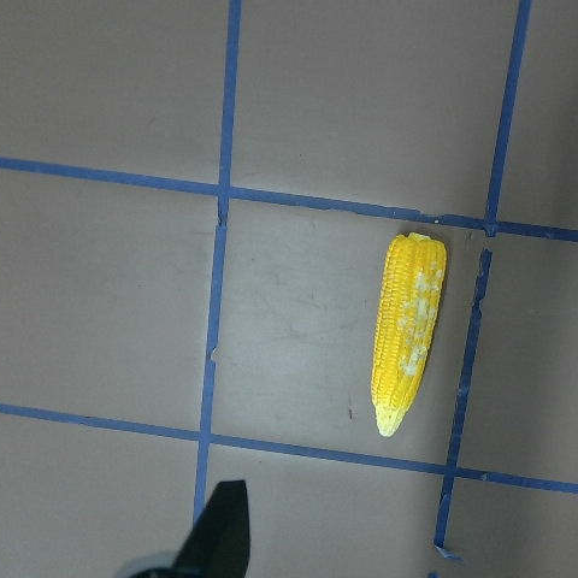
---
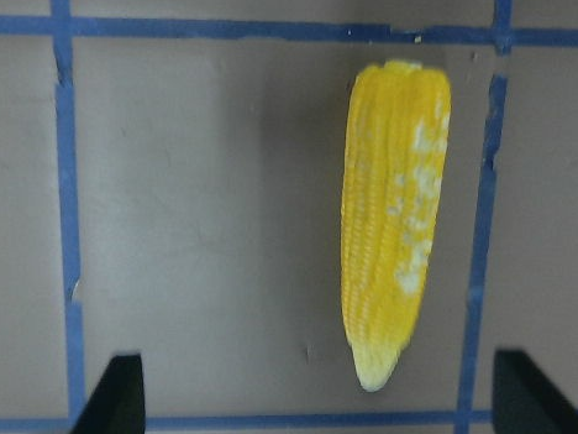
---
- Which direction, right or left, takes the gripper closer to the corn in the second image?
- right
